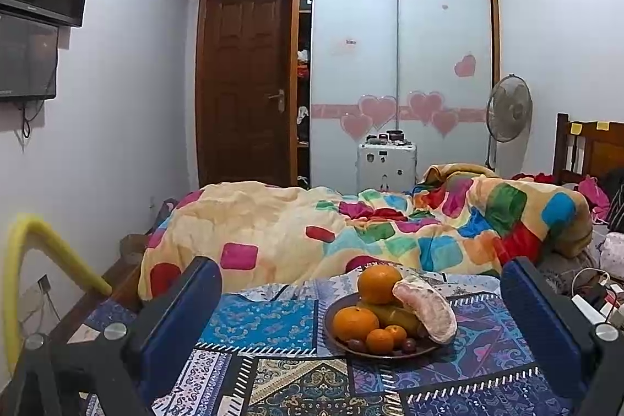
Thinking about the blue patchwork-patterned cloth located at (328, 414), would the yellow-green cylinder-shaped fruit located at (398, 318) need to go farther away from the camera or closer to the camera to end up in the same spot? closer
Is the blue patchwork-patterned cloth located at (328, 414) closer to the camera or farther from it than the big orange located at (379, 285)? closer
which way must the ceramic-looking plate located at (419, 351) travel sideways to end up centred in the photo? left
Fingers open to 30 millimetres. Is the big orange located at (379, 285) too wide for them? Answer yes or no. yes
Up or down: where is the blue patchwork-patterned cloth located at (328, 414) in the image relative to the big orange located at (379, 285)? down
